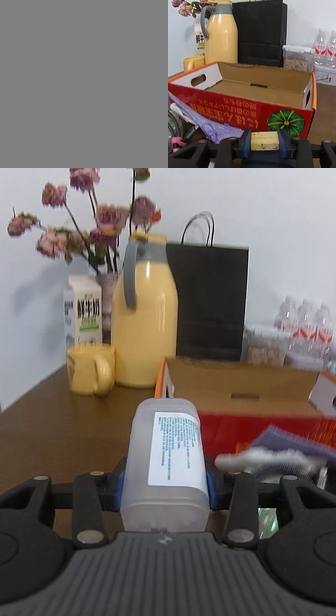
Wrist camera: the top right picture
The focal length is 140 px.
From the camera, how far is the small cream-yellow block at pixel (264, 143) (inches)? It's 4.4 in away.
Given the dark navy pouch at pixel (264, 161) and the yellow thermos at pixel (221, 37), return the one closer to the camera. That would be the dark navy pouch.
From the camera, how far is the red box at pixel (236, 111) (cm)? 23.7 cm, roughly.
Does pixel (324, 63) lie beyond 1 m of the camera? No.
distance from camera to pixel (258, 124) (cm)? The camera is 22.9 cm from pixel (258, 124).
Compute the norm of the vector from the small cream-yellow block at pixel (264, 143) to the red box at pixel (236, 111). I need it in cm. approx 13.2 cm
